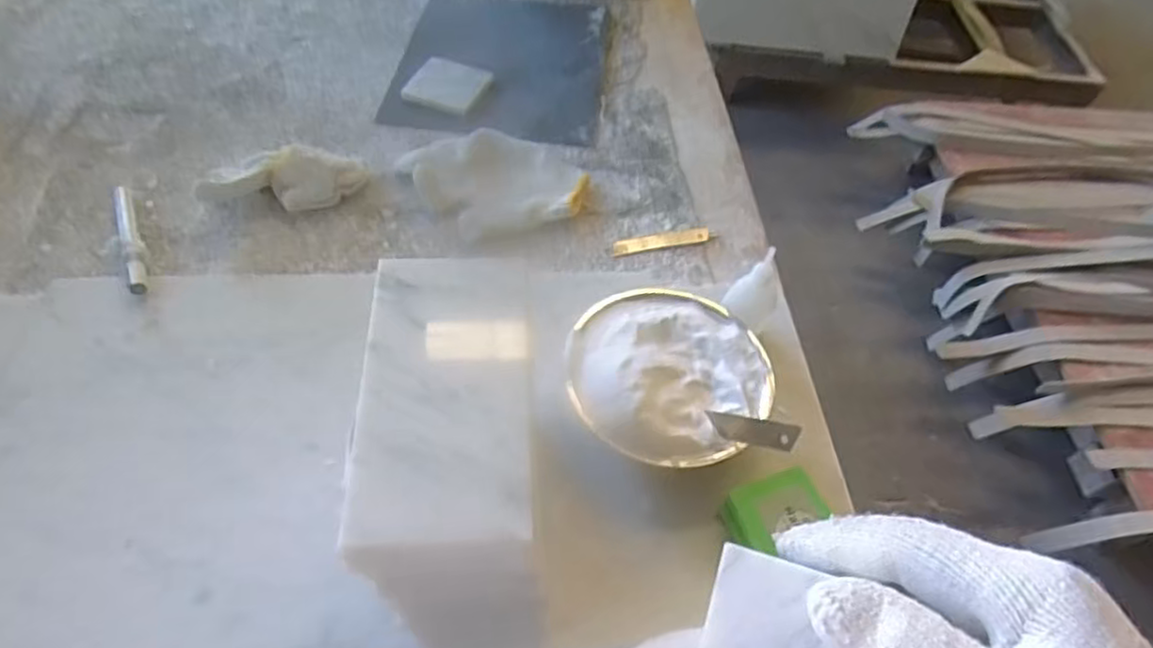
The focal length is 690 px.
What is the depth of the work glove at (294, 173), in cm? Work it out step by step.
Edge pixels: (195, 193), (370, 174)
Actual span ≈ 15.6 cm
Apparent span = sqrt((370 - 195)^2 + (193 - 174)^2) = 176 px
Distance from the camera = focal length * actual span / apparent span = 690 * 15.6 / 176 = 61.2 cm
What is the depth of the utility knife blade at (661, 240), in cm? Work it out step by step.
Edge pixels: (612, 249), (710, 233)
Actual span ≈ 9.1 cm
Apparent span = sqrt((710 - 612)^2 + (249 - 233)^2) = 99 px
Distance from the camera = focal length * actual span / apparent span = 690 * 9.1 / 99 = 63.4 cm
